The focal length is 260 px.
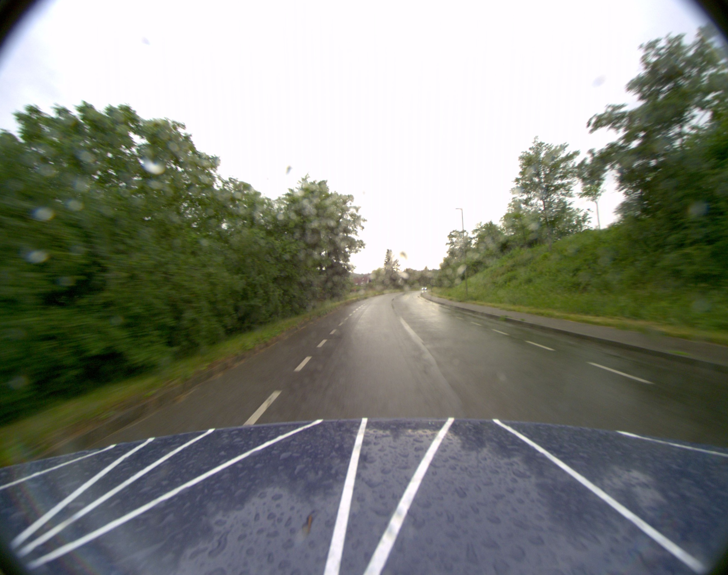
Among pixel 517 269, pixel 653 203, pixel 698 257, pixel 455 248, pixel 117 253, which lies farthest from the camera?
pixel 455 248

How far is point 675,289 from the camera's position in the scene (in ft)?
27.1

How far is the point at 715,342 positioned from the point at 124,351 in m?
11.4

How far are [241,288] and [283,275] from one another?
381cm

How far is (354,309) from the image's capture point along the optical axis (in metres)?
19.9

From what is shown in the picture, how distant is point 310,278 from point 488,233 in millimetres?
39160

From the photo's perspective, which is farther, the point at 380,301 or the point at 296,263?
the point at 380,301

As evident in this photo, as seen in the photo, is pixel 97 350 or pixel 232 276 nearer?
pixel 97 350

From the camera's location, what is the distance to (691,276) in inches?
298

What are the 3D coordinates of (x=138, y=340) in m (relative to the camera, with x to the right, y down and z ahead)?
(-4.54, 1.01, 5.12)

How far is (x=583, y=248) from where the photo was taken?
1722 centimetres

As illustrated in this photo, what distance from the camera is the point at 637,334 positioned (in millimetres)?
6851

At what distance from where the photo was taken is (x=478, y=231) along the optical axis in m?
44.2

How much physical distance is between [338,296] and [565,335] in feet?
66.0

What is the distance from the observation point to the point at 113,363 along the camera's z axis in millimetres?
3620

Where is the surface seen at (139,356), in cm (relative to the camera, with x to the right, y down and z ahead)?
(-358, 106, 405)

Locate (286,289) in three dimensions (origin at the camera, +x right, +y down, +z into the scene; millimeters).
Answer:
(-3606, -22, 11652)

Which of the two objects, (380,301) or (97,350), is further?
(380,301)

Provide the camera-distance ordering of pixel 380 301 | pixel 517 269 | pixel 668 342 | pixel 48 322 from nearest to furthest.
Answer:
pixel 48 322, pixel 668 342, pixel 517 269, pixel 380 301

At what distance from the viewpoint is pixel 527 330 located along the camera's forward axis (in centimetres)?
936

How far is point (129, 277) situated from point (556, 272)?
18699 millimetres

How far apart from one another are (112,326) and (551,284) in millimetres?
17436

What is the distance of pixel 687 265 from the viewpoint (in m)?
7.95
